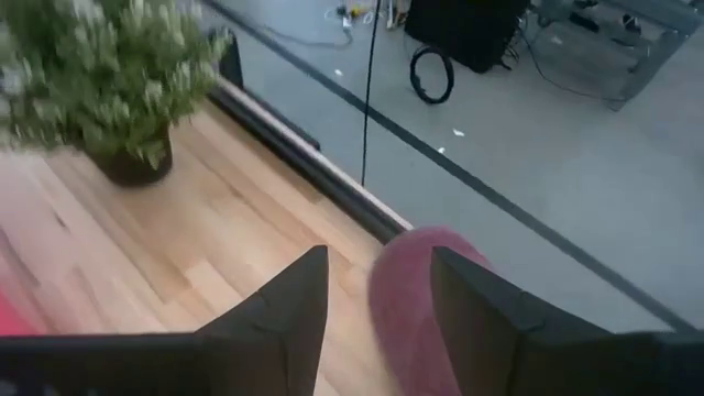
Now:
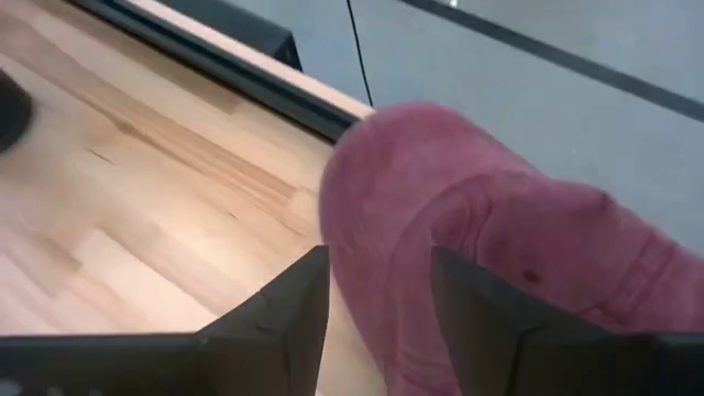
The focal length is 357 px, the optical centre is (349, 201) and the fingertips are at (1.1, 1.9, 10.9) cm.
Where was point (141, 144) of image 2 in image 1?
[244, 206]
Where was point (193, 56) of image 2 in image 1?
[293, 157]
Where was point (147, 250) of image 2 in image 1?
[238, 280]
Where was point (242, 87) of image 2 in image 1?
[324, 187]
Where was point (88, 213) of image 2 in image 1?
[199, 247]
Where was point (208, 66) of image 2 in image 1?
[302, 166]
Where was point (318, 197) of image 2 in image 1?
[369, 274]
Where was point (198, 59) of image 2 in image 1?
[297, 160]
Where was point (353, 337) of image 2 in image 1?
[389, 379]
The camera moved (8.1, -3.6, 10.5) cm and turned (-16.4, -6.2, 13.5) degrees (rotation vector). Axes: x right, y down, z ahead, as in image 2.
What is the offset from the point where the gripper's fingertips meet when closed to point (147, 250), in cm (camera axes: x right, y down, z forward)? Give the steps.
Same point in image 1: (238, 280)
Lens distortion: small
Corrected for the turn = (238, 280) rotated by (16.4, 6.2, -13.5) degrees = (290, 195)
Disparity in x = 290 - 147 = 143 px
Pixels from centre = 290 - 349 = -59 px
Depth = (focal length * move right - pixels from centre * move ahead) / disparity = (357 * 8.1 - (-59) * 10.5) / 143 = (2891.7 - (-619.5)) / 143 = 3511.2 / 143 = 24.6 cm
Right of the camera = (x - centre x) * depth / focal length = (147 - 349) * 24.6 / 357 = -13.9 cm
Down from the camera = (y - centre y) * depth / focal length = (250 - 201) * 24.6 / 357 = 3.4 cm
From the fingertips = (right, down, depth) - fingertips = (-13.9, 3.4, 24.6) - (1.1, 1.9, 10.9) = (-15.0, 1.5, 13.7) cm
Between the fingers? no
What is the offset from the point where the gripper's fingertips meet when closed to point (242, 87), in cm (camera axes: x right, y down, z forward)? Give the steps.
Same point in image 1: (324, 187)
Lens distortion: small
Corrected for the turn = (324, 187) rotated by (16.4, 6.2, -13.5) degrees = (347, 84)
Disparity in x = 347 - 242 = 105 px
Pixels from centre = 347 - 349 = -2 px
Depth = (focal length * move right - pixels from centre * move ahead) / disparity = (357 * 8.1 - (-2) * 10.5) / 105 = (2891.7 - (-21)) / 105 = 2912.7 / 105 = 27.7 cm
Right of the camera = (x - centre x) * depth / focal length = (242 - 349) * 27.7 / 357 = -8.3 cm
Down from the camera = (y - centre y) * depth / focal length = (87 - 201) * 27.7 / 357 = -8.8 cm
From the fingertips = (right, down, depth) - fingertips = (-8.3, -8.8, 27.7) - (1.1, 1.9, 10.9) = (-9.4, -10.7, 16.8) cm
Between the fingers? no
